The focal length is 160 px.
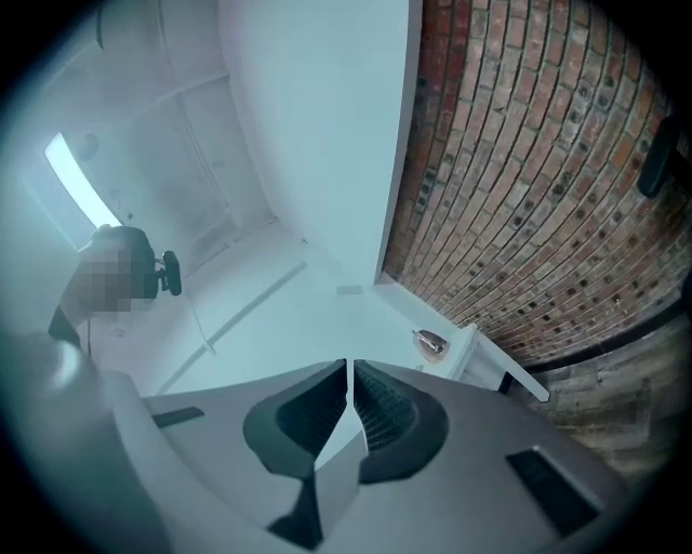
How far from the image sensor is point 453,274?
2.737 feet

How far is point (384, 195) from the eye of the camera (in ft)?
2.261

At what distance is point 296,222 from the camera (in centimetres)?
159.5

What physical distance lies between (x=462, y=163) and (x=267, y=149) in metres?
1.407

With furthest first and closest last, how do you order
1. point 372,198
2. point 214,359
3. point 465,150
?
point 214,359 > point 372,198 > point 465,150

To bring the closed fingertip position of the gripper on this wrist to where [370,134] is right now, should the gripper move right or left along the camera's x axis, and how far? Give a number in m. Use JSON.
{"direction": "right", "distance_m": 0.096}

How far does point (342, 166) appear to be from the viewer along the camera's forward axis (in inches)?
28.71

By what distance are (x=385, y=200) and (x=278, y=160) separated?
3.261 feet

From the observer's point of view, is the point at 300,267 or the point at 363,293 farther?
the point at 300,267

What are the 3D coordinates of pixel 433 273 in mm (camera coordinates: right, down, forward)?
(536, -22, 954)

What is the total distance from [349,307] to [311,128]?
129.4cm

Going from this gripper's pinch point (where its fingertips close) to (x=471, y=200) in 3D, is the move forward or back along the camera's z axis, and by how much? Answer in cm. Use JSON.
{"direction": "forward", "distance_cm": 42.8}

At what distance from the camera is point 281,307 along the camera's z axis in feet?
4.597

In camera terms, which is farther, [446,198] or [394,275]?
[394,275]

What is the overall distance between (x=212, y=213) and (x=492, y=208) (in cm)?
240.2

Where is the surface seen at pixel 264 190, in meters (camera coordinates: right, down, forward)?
(-1.004, -1.029, 1.683)

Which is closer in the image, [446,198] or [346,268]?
[446,198]

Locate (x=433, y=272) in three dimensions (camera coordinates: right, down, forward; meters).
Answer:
(0.532, -0.029, 0.948)

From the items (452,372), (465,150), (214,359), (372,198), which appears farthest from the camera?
(214,359)

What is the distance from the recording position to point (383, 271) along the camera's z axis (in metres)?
1.353

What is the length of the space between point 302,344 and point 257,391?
1.304 meters

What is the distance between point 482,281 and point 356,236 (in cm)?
79.1

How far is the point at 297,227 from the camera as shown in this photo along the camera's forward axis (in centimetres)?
167.1

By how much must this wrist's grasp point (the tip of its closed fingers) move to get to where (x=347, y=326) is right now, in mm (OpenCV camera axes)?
(3, 355, 1194)

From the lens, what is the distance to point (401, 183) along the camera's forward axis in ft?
2.381

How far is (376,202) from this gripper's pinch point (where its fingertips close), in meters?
0.779

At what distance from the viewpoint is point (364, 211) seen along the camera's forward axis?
2.773ft
